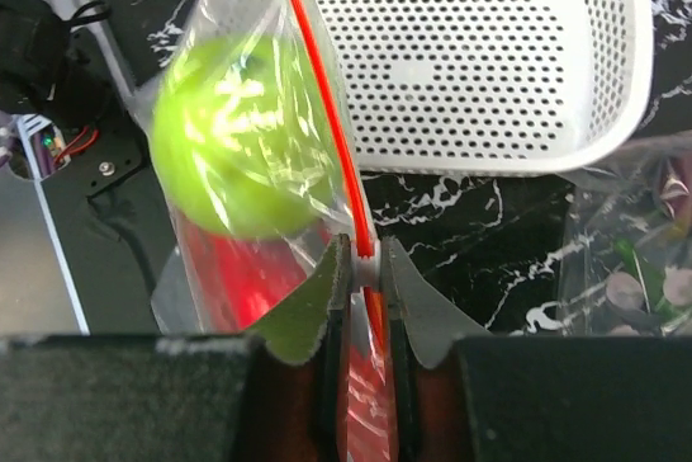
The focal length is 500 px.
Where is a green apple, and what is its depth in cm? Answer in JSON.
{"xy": [242, 142], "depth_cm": 16.7}
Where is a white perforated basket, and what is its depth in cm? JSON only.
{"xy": [487, 15], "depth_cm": 46.8}
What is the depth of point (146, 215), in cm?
47.2
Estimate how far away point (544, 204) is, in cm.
41.0
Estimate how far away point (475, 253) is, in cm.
40.8
